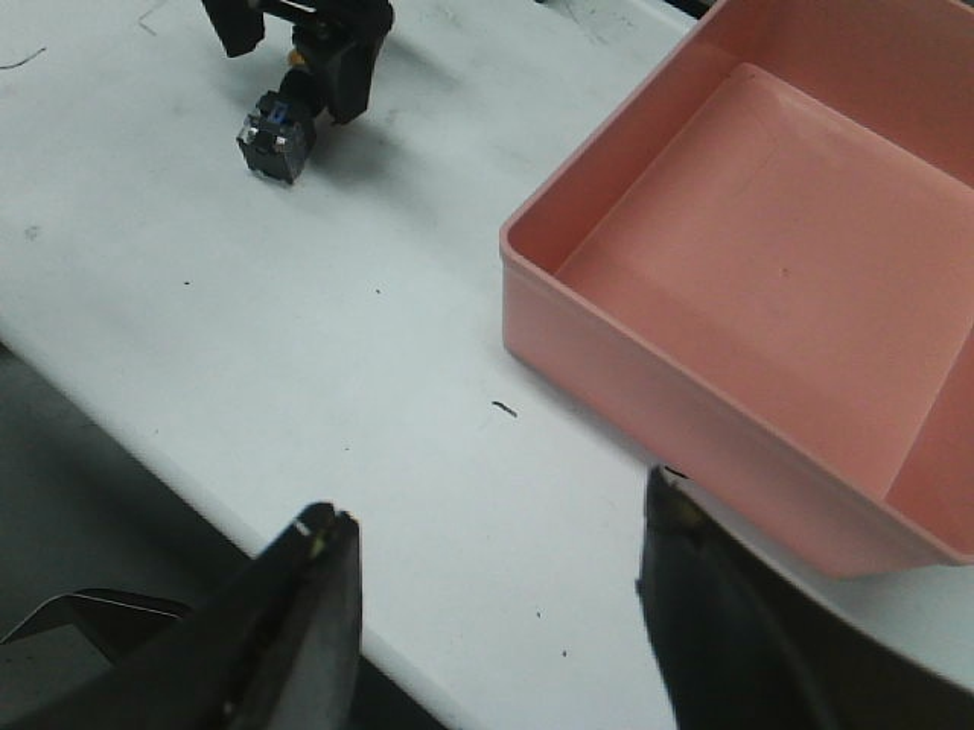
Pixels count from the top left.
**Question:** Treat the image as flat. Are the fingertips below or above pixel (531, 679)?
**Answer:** above

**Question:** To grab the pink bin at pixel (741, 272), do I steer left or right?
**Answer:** right

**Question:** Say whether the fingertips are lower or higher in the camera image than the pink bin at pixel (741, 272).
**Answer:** lower

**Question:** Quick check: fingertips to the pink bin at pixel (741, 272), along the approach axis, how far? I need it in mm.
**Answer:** 346

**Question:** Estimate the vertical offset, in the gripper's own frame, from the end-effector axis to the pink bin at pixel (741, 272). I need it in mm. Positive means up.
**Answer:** -47

